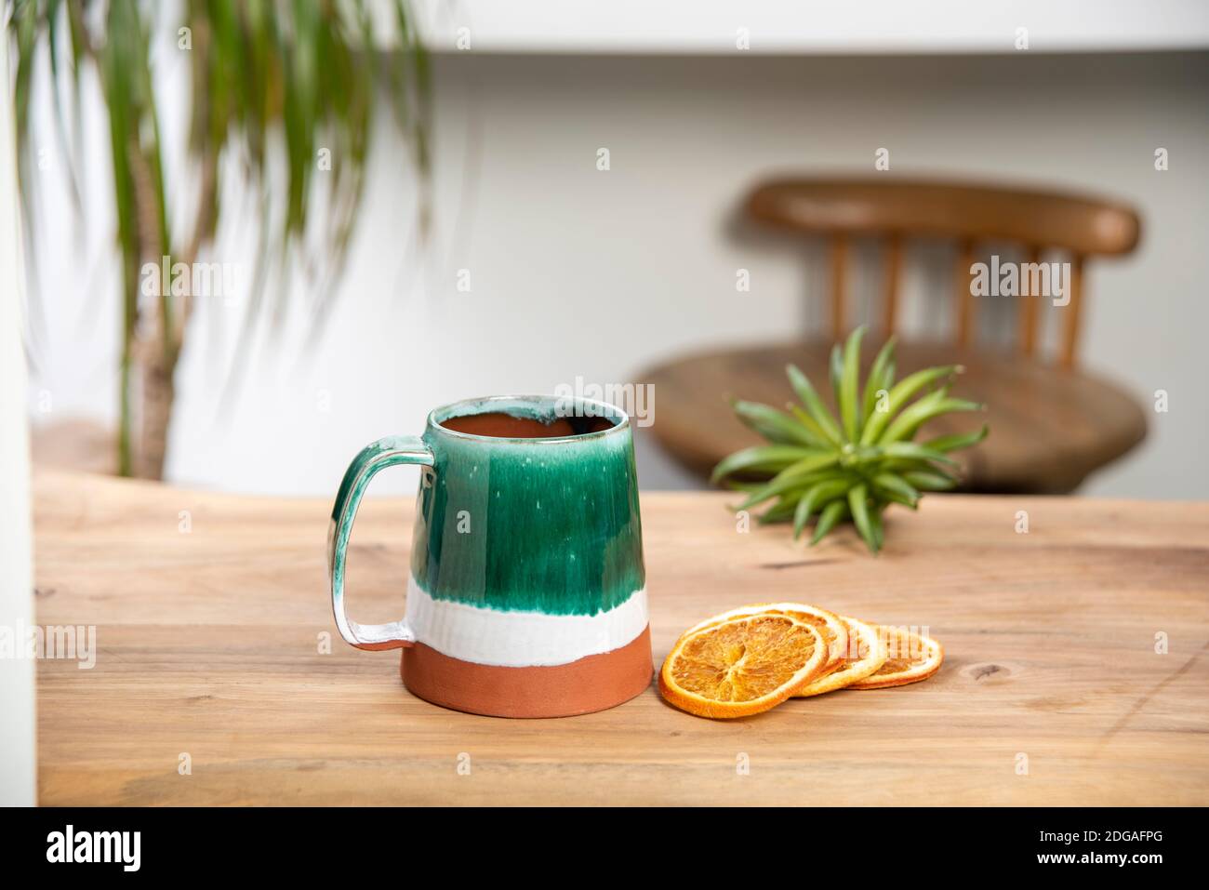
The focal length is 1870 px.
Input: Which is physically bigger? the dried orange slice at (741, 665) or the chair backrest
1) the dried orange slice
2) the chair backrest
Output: 2)
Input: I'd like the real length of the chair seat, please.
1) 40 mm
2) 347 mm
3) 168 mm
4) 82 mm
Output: 2)
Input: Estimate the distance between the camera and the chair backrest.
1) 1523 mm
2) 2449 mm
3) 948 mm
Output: 1)
